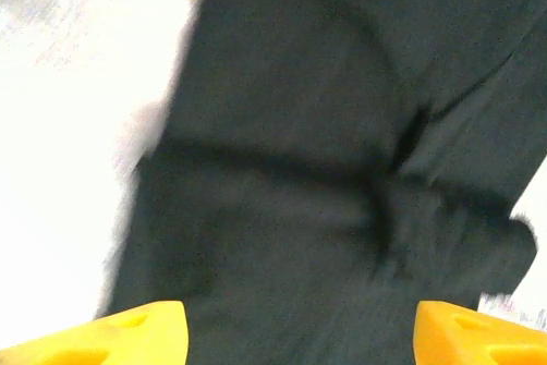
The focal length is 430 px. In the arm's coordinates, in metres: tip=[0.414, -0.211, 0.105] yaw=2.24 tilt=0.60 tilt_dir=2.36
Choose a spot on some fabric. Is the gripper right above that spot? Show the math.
Fabric: at (391, 58)
Where the gripper would land: (171, 187)
Offset right in the image ≈ 0.107 m
Offset up in the image ≈ 0.039 m
Image right, in the arm's axes = (cos(yaw), sin(yaw)) = (cos(2.24), sin(2.24)) = (-0.620, 0.784)
Image up, in the arm's axes = (-sin(yaw), cos(yaw)) = (-0.784, -0.620)
Move = offset right · image right + offset up · image up = 0.107 · (-0.620, 0.784) + 0.039 · (-0.784, -0.620) = (-0.097, 0.060) m
Target = tip + move = (0.414, -0.211) + (-0.097, 0.060) = (0.317, -0.151) m
Distance to move = √((-0.097)² + 0.060²) = 0.114 m
Lined up (within 0.02 m)? 0.114 ≥ 0.02, so no
